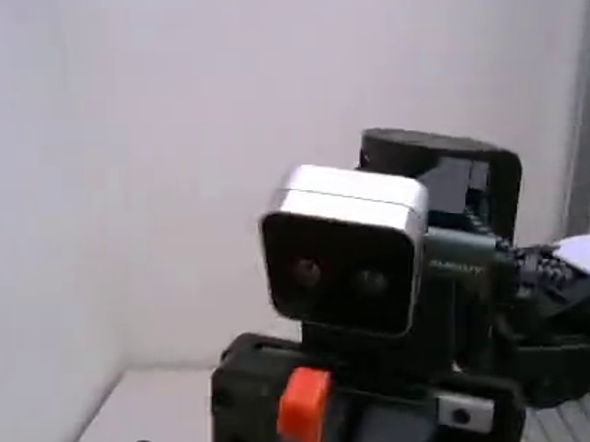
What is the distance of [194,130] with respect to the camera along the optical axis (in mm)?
902

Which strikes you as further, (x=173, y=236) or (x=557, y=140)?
(x=173, y=236)

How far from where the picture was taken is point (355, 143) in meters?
0.882

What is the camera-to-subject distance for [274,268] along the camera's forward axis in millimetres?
152

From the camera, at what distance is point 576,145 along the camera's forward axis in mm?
827

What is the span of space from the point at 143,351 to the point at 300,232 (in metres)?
0.964

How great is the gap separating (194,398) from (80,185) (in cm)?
39.3

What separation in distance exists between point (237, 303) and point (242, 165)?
24.7cm

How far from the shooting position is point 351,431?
0.150 meters

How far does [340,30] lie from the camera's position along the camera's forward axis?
83.8 centimetres

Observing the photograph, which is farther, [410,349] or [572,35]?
[572,35]

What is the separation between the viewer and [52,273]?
0.857 meters

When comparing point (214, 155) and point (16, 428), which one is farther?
point (214, 155)

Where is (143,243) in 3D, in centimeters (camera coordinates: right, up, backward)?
(-24.8, -4.0, -97.0)

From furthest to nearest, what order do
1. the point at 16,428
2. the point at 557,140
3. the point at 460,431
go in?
1. the point at 557,140
2. the point at 16,428
3. the point at 460,431

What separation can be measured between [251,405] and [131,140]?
2.621 feet

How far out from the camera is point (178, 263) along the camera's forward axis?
38.49 inches

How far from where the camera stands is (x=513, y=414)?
6.49 inches

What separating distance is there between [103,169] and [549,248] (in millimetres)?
771

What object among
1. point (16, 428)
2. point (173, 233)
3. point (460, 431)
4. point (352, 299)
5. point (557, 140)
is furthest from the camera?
point (173, 233)

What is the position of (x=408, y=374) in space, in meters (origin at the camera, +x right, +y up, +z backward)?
(0.035, -0.048, -0.168)

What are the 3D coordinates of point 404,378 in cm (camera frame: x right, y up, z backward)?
(3.4, -4.9, -16.7)
